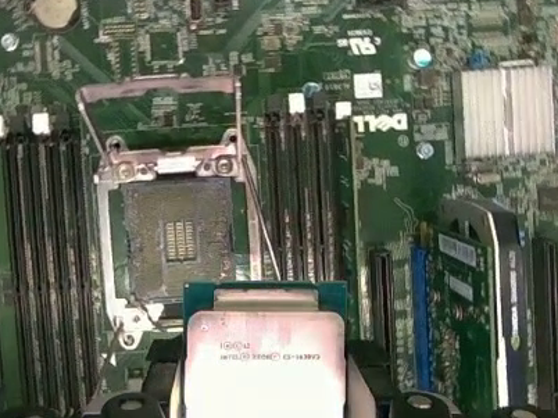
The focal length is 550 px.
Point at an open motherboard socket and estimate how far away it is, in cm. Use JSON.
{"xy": [172, 240], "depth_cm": 26.4}
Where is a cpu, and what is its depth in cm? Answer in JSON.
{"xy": [264, 371], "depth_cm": 14.2}
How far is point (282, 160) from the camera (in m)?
0.264
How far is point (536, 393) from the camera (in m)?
0.273
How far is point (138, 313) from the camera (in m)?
0.266
